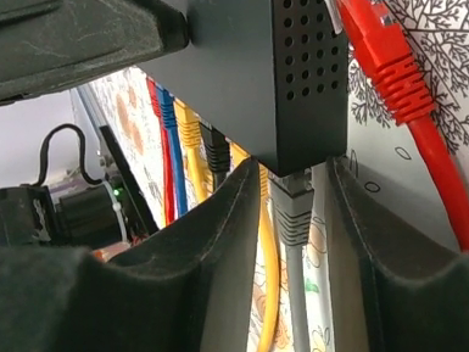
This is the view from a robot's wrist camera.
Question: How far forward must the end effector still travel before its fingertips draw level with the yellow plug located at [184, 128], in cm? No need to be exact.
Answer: Approx. 5 centimetres

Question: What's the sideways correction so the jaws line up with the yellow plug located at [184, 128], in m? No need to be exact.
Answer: Left by 0.05 metres

